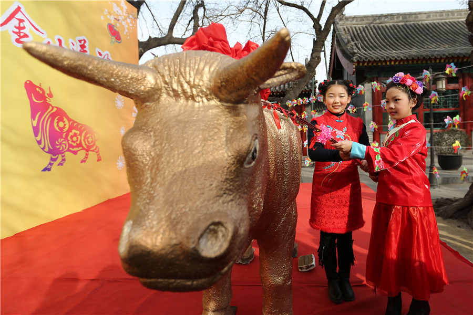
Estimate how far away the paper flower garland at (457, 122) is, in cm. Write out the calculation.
Opposite edges: (456, 115), (458, 128)
Real span ≈ 17.0 cm
Apparent span = √((458 − 456)² + (128 − 115)²) = 13 px
Focal length ≈ 260 px
Distance = focal length × real span / apparent span = 260 × 17.0 / 13 = 340.0 cm
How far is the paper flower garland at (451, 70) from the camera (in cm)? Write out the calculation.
Opposite edges: (451, 62), (451, 76)
Real span ≈ 18.0 cm
Apparent span = 76 − 62 = 14 px
Distance = focal length × real span / apparent span = 260 × 18.0 / 14 = 334.3 cm
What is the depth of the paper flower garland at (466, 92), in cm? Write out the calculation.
Opposite edges: (466, 86), (460, 97)
Real span ≈ 17.9 cm
Apparent span = √((466 − 460)² + (97 − 86)²) = 13 px
Distance = focal length × real span / apparent span = 260 × 17.9 / 13 = 358.0 cm
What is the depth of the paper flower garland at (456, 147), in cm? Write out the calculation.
Opposite edges: (455, 140), (459, 154)
Real span ≈ 17.9 cm
Apparent span = √((459 − 455)² + (154 − 140)²) = 15 px
Distance = focal length × real span / apparent span = 260 × 17.9 / 15 = 310.3 cm
